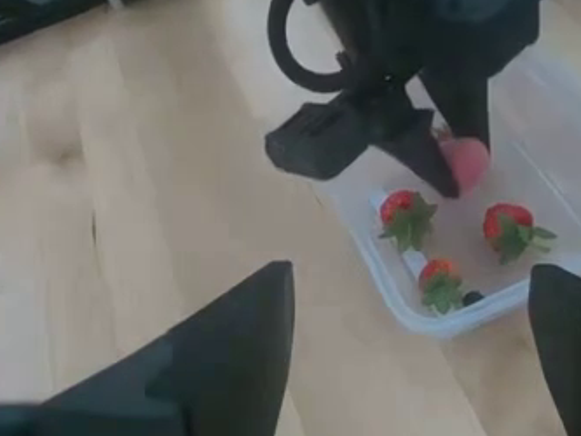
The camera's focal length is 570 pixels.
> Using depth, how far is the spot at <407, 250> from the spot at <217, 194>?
Approx. 0.157 m.
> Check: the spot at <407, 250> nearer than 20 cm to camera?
No.
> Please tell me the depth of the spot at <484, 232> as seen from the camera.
Approx. 0.362 m.
